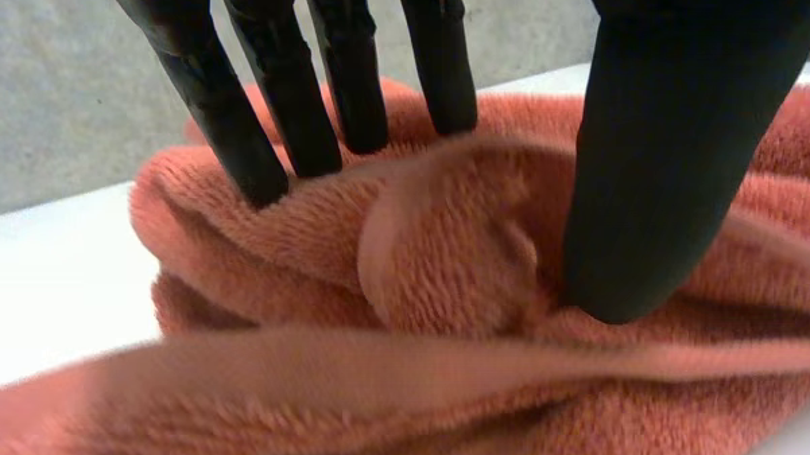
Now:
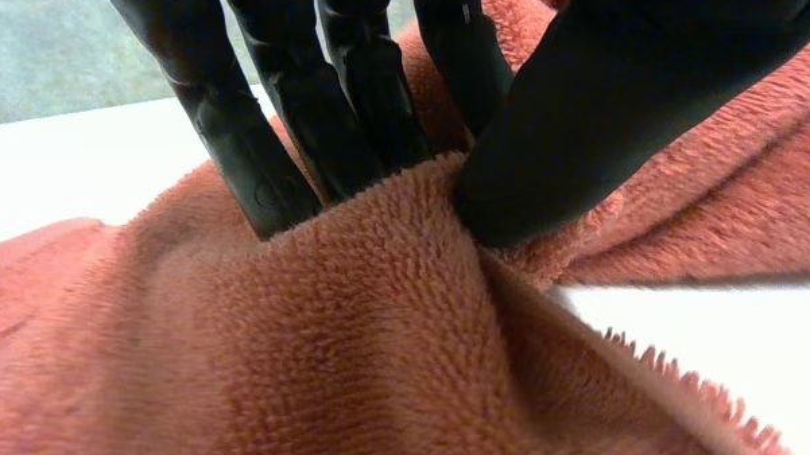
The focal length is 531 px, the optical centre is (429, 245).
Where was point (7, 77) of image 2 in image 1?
out of view
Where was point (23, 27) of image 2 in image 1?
out of view
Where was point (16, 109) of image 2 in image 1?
out of view
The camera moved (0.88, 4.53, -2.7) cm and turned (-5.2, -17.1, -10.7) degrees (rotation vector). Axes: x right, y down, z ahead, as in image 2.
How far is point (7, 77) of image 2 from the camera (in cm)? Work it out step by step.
Match in image 1: out of view, so can't triangulate
Depth ≈ 59.3 cm
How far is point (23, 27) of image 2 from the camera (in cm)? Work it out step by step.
Match in image 1: out of view, so can't triangulate
Depth ≈ 57.8 cm
